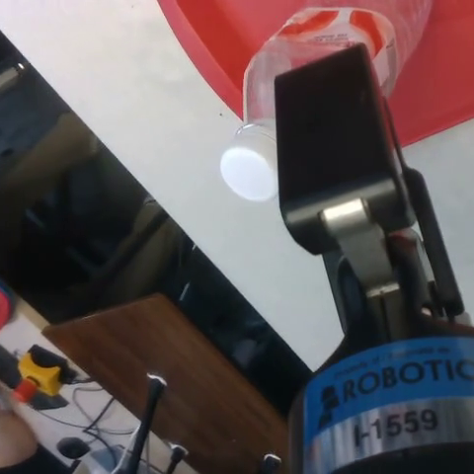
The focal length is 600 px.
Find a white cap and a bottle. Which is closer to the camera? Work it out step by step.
White cap: at (249, 162), depth ≈ 26.3 cm
Bottle: at (328, 27), depth ≈ 31.7 cm
Comparison: 26.3 < 31.7
Answer: white cap
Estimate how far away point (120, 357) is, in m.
1.074
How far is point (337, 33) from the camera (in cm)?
31.0
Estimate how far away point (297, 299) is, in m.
0.707
